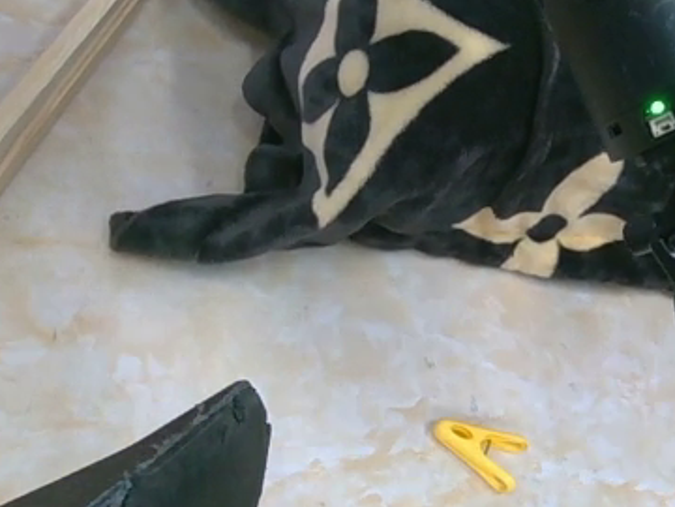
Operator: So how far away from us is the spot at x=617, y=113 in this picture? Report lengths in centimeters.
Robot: The depth is 20.4 cm.
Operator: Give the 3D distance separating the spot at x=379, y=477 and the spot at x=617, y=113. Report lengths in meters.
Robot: Approximately 0.299 m.
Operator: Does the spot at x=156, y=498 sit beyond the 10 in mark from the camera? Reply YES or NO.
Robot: NO
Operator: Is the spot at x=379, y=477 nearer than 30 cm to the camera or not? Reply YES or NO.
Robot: NO
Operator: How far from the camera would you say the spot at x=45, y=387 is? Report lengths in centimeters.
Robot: Approximately 43.1 cm.
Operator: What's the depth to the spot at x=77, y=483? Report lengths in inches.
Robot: Roughly 4.0 in from the viewpoint.
